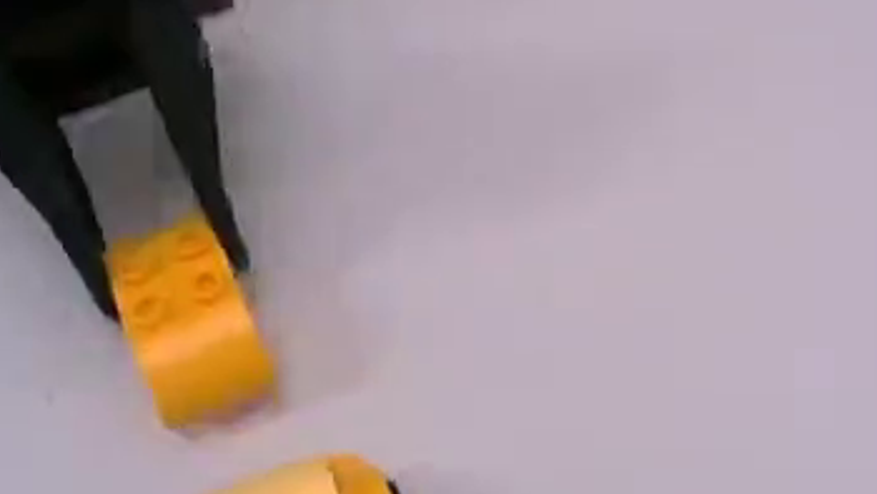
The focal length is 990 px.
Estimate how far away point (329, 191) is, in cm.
32.7
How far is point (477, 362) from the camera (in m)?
0.289
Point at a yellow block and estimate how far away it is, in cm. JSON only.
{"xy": [204, 359], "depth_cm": 26.2}
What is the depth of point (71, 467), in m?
0.269
